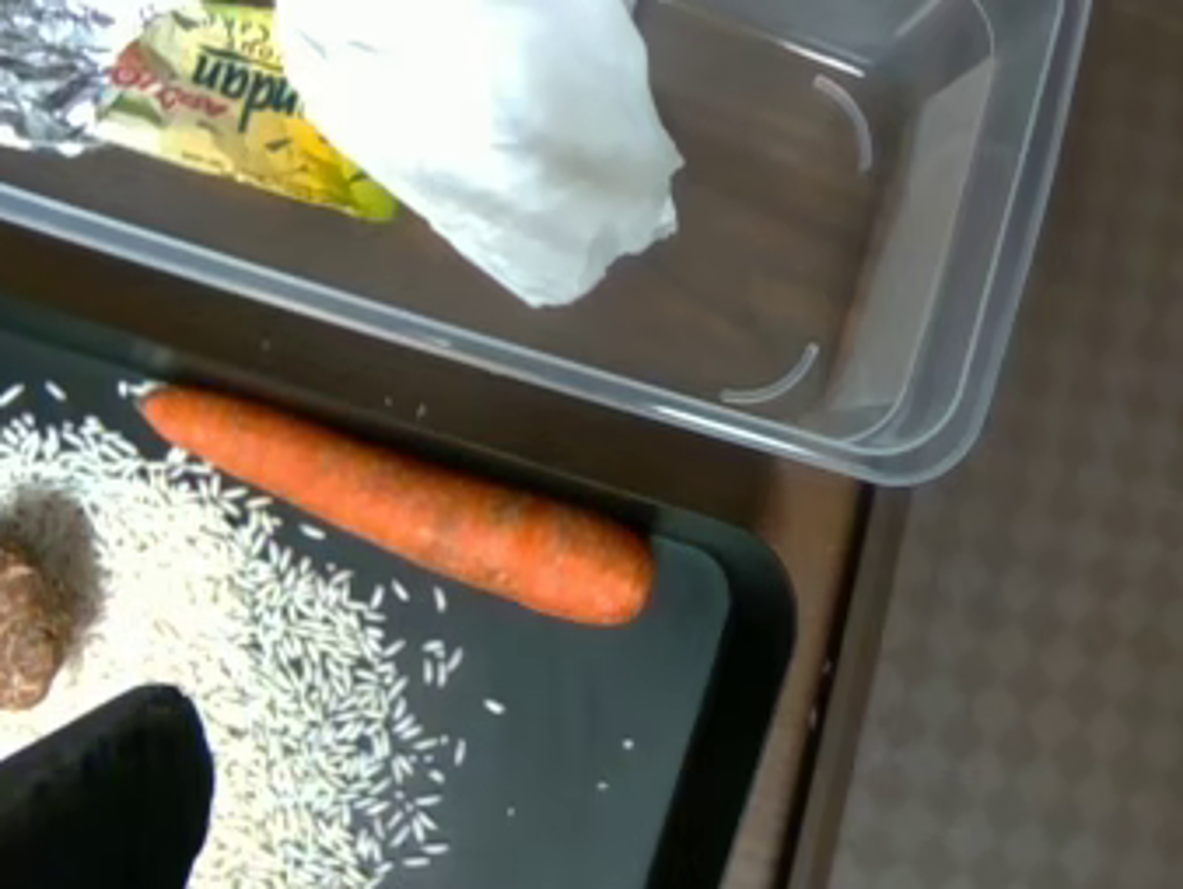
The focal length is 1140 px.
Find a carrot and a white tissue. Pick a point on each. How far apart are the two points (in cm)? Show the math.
Carrot: at (505, 540), depth ≈ 28.3 cm
White tissue: at (467, 57), depth ≈ 29.0 cm
Difference across the image ≈ 12.3 cm
Depth difference = 29.0 - 28.3 = 0.7 cm
Straight-line distance = sqrt(difference across the image^2 + depth difference^2) = sqrt(12.3^2 + 0.7^2) = 12.3 cm
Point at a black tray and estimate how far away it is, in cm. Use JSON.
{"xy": [596, 803], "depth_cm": 30.4}
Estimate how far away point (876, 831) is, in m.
0.315
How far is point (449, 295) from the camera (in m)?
0.306
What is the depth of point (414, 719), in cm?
29.8
